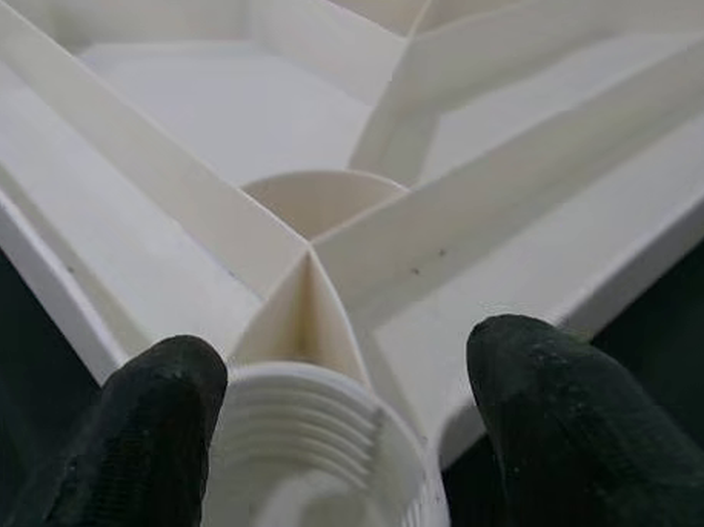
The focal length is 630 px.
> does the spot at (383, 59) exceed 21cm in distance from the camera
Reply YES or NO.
YES.
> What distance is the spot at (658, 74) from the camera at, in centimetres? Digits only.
26.4
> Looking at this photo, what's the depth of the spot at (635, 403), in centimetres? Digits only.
7.0
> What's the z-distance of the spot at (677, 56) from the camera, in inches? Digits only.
10.6
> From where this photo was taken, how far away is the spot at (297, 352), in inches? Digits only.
6.6
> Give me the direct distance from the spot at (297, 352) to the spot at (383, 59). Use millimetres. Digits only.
152
